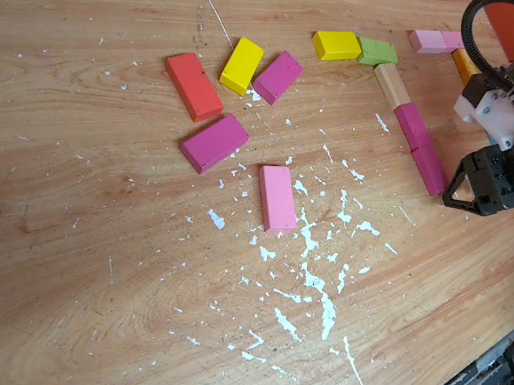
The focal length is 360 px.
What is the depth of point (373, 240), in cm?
40.1
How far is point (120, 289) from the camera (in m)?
0.276
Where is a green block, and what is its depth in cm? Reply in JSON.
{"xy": [376, 51], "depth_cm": 48.1}
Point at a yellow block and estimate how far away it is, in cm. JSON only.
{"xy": [335, 44], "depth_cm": 44.7}
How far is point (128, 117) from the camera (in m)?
0.318
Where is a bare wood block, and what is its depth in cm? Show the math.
Pixel: (391, 84)
Edge pixels: (382, 63), (401, 105)
Apparent size = sqrt((401 - 382)**2 + (105 - 63)**2) = 46 px
Real size ~ 5.8 cm
Depth = focal length * real size / apparent size = 360 * 5.8 / 46 = 45.4 cm
